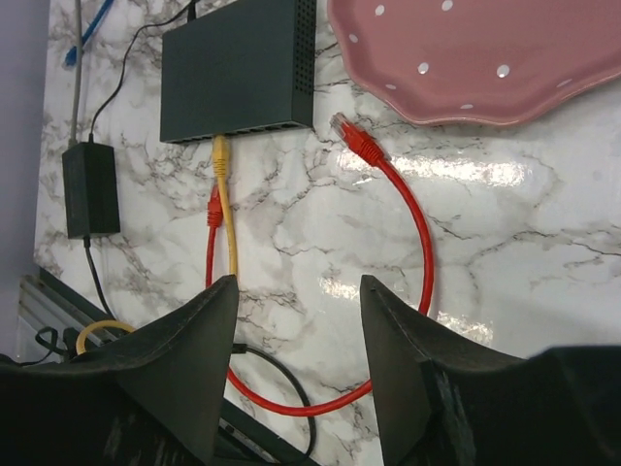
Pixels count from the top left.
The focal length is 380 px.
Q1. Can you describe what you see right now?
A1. My two dark gripper fingers are over a white marble-patterned surface with red and yellow network cables, a dark box they can plug into, a small black power brick and a pink dish with white dots.

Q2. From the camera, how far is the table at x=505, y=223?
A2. Estimated at 21 cm.

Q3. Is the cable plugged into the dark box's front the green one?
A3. No, it's yellow.

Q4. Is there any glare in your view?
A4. Yes, light is reflecting in bright patches off the marble-patterned surface.

